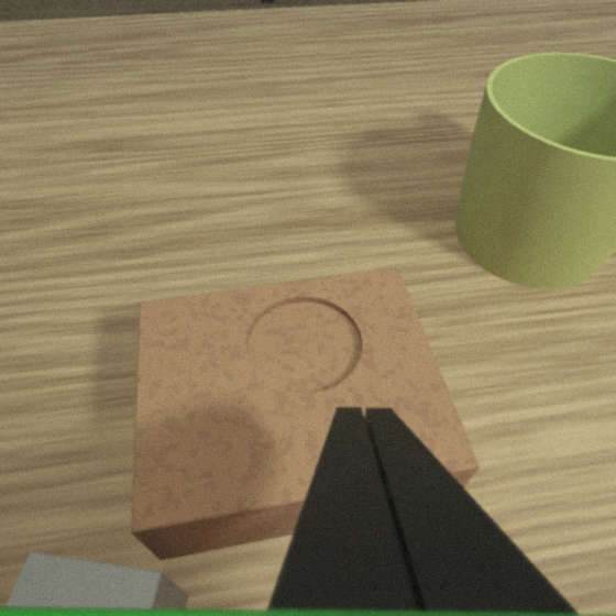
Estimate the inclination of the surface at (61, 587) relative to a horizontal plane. 0°.
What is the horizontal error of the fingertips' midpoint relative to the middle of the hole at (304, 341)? 1.9 inches.
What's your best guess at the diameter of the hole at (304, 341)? 1.5 inches.
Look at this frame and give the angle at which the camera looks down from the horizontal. 51°.
